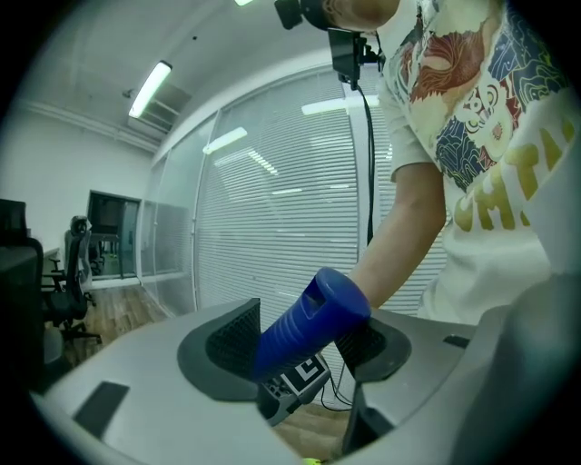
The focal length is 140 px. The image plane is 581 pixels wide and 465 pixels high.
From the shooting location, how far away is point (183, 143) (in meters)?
1.413

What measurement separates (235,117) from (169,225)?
4.659 feet

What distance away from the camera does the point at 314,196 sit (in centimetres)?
69.0

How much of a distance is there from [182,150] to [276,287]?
7.017 feet

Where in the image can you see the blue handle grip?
(304, 322)

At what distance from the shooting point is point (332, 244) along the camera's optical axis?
0.643 m

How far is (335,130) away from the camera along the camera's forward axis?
0.660m

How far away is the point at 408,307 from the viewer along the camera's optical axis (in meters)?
0.487

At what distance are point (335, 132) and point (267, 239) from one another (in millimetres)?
732

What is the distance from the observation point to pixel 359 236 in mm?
594

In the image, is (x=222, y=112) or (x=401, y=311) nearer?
(x=401, y=311)

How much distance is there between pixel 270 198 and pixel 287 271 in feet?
1.399

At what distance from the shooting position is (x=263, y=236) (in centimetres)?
78.9

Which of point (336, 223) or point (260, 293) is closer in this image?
point (336, 223)

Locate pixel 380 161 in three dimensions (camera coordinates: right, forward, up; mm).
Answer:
(422, 564, 351)

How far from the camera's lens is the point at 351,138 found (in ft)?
2.046

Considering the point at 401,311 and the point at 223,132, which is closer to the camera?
the point at 401,311

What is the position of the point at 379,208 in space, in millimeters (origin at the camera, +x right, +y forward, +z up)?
(386, 560, 110)
